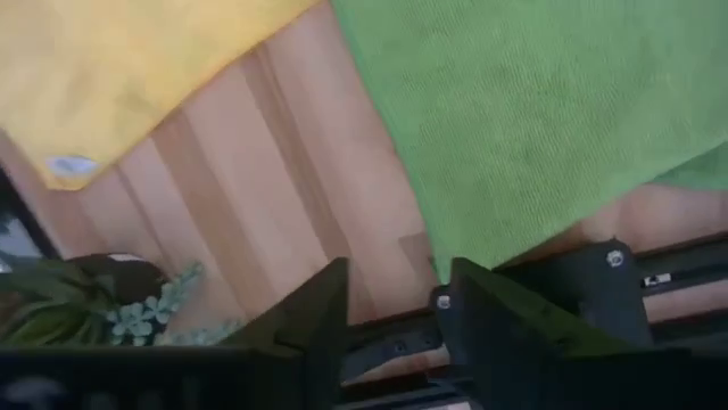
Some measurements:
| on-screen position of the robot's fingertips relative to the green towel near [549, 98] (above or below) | Below |
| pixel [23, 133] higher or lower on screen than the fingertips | Higher |
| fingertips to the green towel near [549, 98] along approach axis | 0.132 m |
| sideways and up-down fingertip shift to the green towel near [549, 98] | Right: 0.099 m, then up: 0.040 m |
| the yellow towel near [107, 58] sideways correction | Left: 0.190 m |
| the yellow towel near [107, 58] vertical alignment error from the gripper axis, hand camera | Up: 0.064 m |
